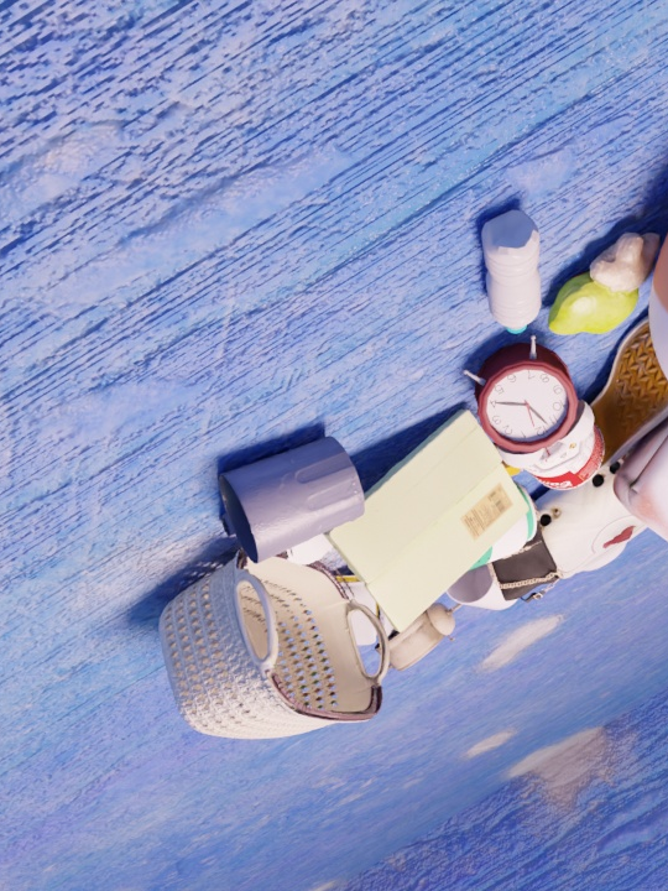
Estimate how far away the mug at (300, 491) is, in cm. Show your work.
Edges: (225, 523), (357, 474)
Physical span ~ 12.6 cm
Span in pixels = sqrt((357 - 225)**2 + (523 - 474)**2) = 141 px
Focal length ~ 1140 px
Depth = focal length * physical span / span in pixels = 1140 * 12.6 / 141 = 101.9 cm
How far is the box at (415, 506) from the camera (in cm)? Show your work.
Edges: (361, 580), (499, 454)
Physical span ~ 18.0 cm
Span in pixels = sqrt((499 - 361)**2 + (580 - 454)**2) = 187 px
Depth = focal length * physical span / span in pixels = 1140 * 18.0 / 187 = 109.7 cm
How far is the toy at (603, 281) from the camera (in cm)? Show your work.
Edges: (550, 331), (660, 237)
Physical span ~ 12.7 cm
Span in pixels = sqrt((660 - 550)**2 + (331 - 237)**2) = 145 px
Depth = focal length * physical span / span in pixels = 1140 * 12.7 / 145 = 99.8 cm
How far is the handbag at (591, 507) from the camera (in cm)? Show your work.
Edges: (553, 562), (644, 523)
Physical span ~ 12.0 cm
Span in pixels = sqrt((644 - 553)**2 + (562 - 523)**2) = 99 px
Depth = focal length * physical span / span in pixels = 1140 * 12.0 / 99 = 138.2 cm
